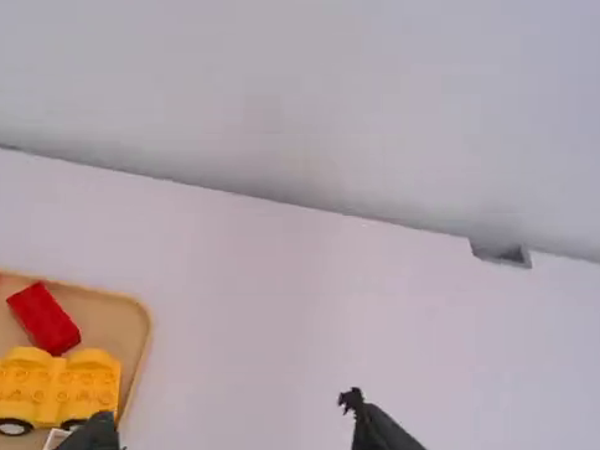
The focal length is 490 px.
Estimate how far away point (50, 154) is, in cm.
58.6
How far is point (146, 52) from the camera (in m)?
0.474
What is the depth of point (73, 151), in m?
0.577
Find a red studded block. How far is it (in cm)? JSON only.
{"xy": [51, 327], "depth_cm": 39.0}
